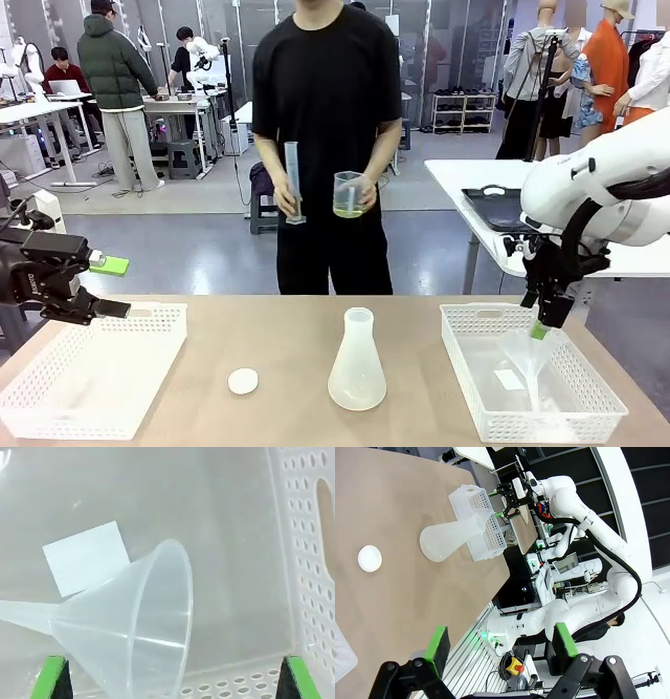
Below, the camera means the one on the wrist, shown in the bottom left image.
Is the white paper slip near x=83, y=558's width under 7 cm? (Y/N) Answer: Y
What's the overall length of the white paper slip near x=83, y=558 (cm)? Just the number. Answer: 5.1
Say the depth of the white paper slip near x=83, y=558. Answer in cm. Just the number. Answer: 23.6
